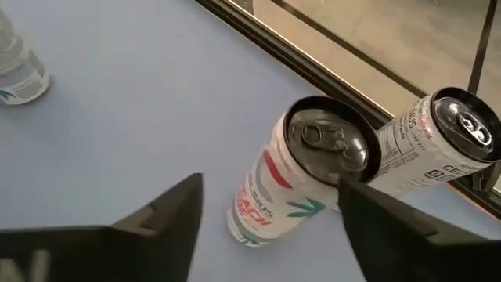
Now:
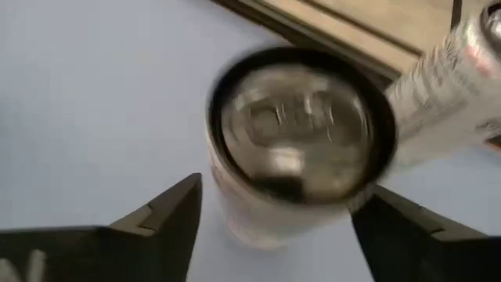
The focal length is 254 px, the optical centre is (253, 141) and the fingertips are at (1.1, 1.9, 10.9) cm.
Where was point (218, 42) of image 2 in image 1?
[255, 76]
